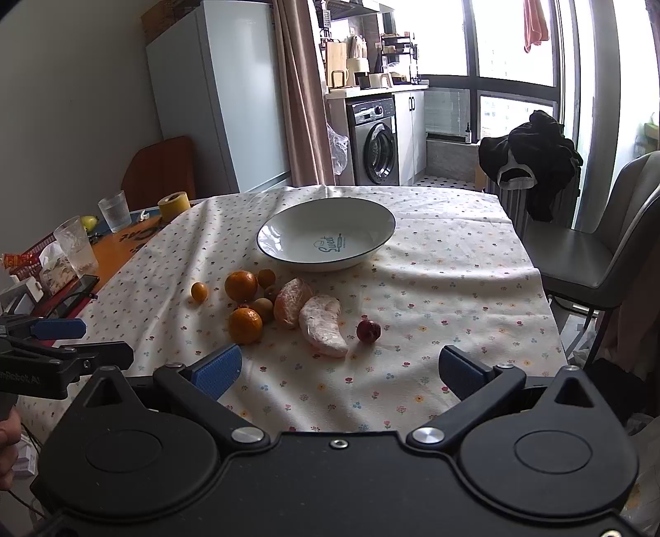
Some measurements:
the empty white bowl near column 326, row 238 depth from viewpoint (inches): 19.3
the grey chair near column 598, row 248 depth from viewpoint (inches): 34.1
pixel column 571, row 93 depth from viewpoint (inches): 55.4
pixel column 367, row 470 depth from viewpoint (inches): 1.9
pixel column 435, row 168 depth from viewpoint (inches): 109.8
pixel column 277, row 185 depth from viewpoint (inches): 53.9
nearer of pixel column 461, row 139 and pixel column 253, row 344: pixel column 253, row 344
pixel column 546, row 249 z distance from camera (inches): 37.1
